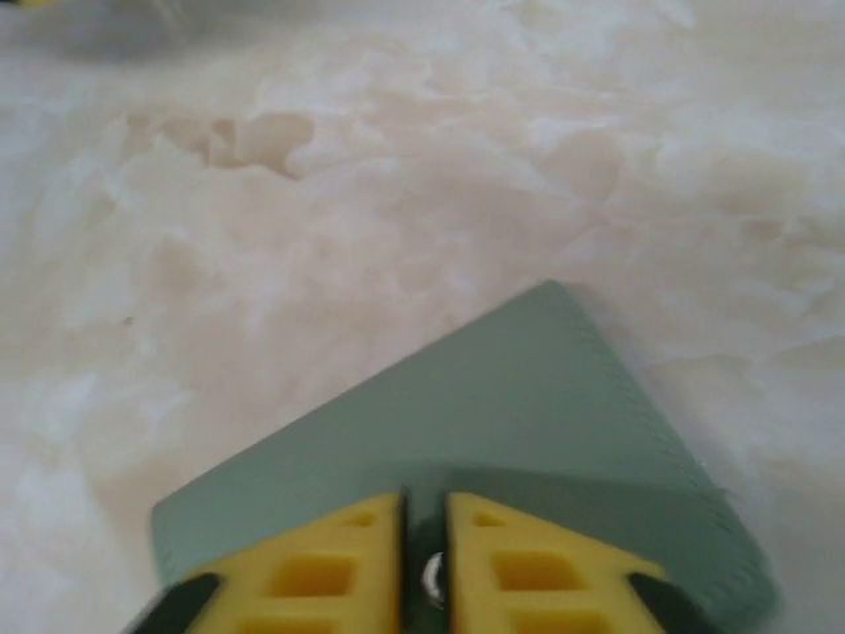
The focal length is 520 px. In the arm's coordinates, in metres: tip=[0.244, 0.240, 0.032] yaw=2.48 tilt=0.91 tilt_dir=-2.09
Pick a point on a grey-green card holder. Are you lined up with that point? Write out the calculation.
Grey-green card holder: pixel (528, 423)
Where the gripper would land if it went straight down: (428, 520)
Gap right in the image ≈ 0.019 m
Gap up in the image ≈ 0.018 m
Image right, in the arm's axes = (cos(yaw), sin(yaw)) = (cos(2.48), sin(2.48)) = (-0.789, 0.614)
Image up, in the arm's axes = (-sin(yaw), cos(yaw)) = (-0.614, -0.789)
Move = gap right · image right + gap up · image up = 0.019 · (-0.789, 0.614) + 0.018 · (-0.614, -0.789) = (-0.026, -0.003) m
Goal = tip + move = (0.244, 0.240) + (-0.026, -0.003) = (0.218, 0.237) m
Distance to move = √((-0.026)² + (-0.003)²) = 0.026 m
Lined up (within 0.02 m)? 0.026 ≥ 0.02, so no
